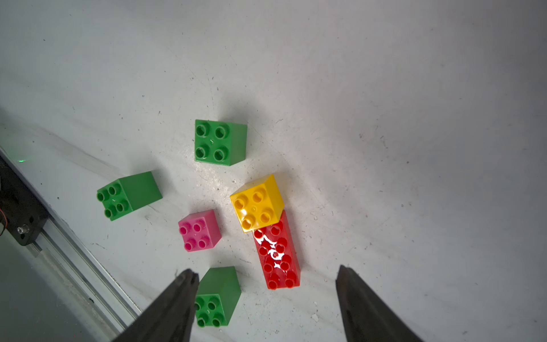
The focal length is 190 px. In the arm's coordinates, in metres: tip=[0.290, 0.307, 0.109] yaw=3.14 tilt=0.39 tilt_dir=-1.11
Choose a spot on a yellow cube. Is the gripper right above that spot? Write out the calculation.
Yellow cube: at (257, 201)
Where the gripper would land: (283, 221)
Gap right in the picture ~ -0.018 m
Gap up in the picture ~ 0.022 m
Picture right, in the arm's axes = (cos(yaw), sin(yaw)) = (cos(3.14), sin(3.14)) = (-1.000, 0.002)
Picture up, in the arm's axes = (-sin(yaw), cos(yaw)) = (-0.002, -1.000)
Move = gap right * picture right + gap up * picture up = -0.018 * (-1.000, 0.002) + 0.022 * (-0.002, -1.000) = (0.018, -0.022) m
Goal = tip + move = (0.290, 0.307) + (0.018, -0.022) = (0.308, 0.285) m
Length of the move = sqrt(0.018**2 + (-0.022)**2) = 0.028 m
Lined up (within 0.02 m)? 0.028 >= 0.02, so no
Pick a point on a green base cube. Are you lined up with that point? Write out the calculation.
Green base cube: at (132, 191)
Where the gripper would land: (283, 221)
Gap right in the picture ~ -0.145 m
Gap up in the picture ~ 0.021 m
Picture right, in the arm's axes = (cos(yaw), sin(yaw)) = (cos(3.14), sin(3.14)) = (-1.000, 0.002)
Picture up, in the arm's axes = (-sin(yaw), cos(yaw)) = (-0.002, -1.000)
Move = gap right * picture right + gap up * picture up = -0.145 * (-1.000, 0.002) + 0.021 * (-0.002, -1.000) = (0.145, -0.021) m
Goal = tip + move = (0.290, 0.307) + (0.145, -0.021) = (0.435, 0.286) m
Length of the move = sqrt(0.145**2 + (-0.021)**2) = 0.147 m
Lined up (within 0.02 m)? 0.147 >= 0.02, so no
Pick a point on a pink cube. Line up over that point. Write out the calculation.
Pink cube: at (198, 226)
Where the gripper would land: (283, 221)
Gap right in the picture ~ -0.084 m
Gap up in the picture ~ -0.012 m
Picture right, in the arm's axes = (cos(yaw), sin(yaw)) = (cos(3.14), sin(3.14)) = (-1.000, 0.002)
Picture up, in the arm's axes = (-sin(yaw), cos(yaw)) = (-0.002, -1.000)
Move = gap right * picture right + gap up * picture up = -0.084 * (-1.000, 0.002) + (-0.012) * (-0.002, -1.000) = (0.084, 0.012) m
Goal = tip + move = (0.290, 0.307) + (0.084, 0.012) = (0.374, 0.319) m
Length of the move = sqrt(0.084**2 + 0.012**2) = 0.085 m
Lined up already (within 0.02 m)? 0.085 >= 0.02, so no
